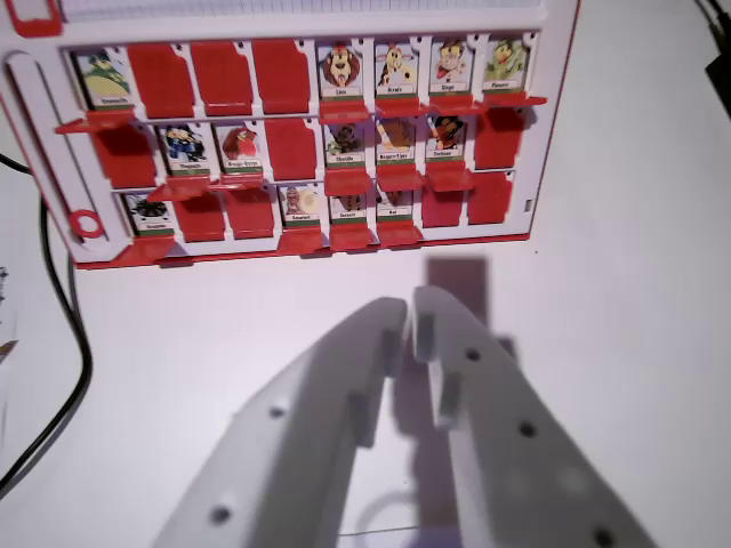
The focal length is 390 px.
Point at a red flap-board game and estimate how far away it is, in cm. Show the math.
Pixel: (305, 128)
Endpoints: (16, 134), (551, 134)
Apparent span = 551 − 16 = 535 px
Physical span ≈ 30.7 cm
Distance from the camera = focal length × physical span ÷ apparent span = 390 × 30.7 ÷ 535 = 22.4 cm
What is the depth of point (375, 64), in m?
0.218
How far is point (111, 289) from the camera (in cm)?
26.8
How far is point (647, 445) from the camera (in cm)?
24.7
